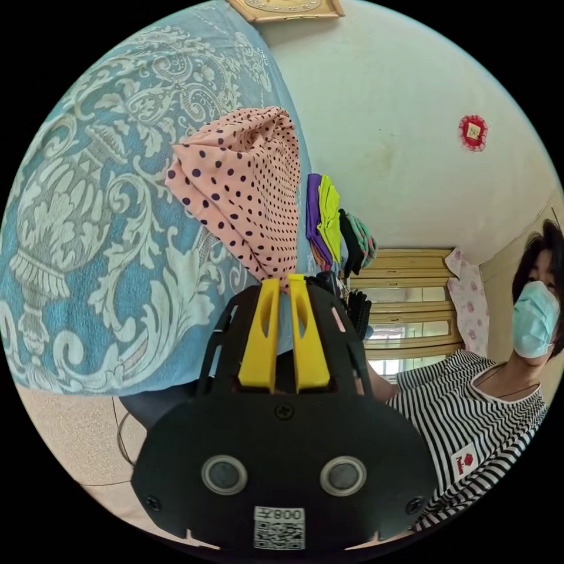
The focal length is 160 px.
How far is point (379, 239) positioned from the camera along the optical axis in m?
1.81

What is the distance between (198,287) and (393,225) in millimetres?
1966

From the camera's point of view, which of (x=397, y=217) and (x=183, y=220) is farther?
(x=397, y=217)

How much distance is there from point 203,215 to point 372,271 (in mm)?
2144

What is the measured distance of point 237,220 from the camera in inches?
6.71

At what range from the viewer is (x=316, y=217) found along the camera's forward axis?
29.41 inches

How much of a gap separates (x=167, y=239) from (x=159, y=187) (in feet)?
0.16

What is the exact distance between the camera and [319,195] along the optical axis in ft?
2.54

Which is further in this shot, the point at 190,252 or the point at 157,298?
the point at 190,252

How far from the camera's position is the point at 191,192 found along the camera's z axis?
0.12m

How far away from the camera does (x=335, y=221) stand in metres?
0.92

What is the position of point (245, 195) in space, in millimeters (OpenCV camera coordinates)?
(-47, -109, 176)

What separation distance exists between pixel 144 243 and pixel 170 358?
95 millimetres

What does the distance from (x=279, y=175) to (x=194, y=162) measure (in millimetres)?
270

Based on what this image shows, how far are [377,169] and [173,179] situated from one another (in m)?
1.36

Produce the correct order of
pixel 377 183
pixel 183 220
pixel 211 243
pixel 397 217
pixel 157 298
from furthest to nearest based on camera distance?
1. pixel 397 217
2. pixel 377 183
3. pixel 211 243
4. pixel 183 220
5. pixel 157 298

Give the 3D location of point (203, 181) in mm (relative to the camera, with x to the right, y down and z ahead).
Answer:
(-76, -99, 126)

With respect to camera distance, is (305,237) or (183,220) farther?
(305,237)

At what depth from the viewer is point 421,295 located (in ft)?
5.35

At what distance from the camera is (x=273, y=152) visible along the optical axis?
0.28 meters

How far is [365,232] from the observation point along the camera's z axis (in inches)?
41.33

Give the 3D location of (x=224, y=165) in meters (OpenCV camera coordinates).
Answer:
(-0.060, -0.121, 0.132)

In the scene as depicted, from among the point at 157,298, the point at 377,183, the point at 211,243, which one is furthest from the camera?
the point at 377,183
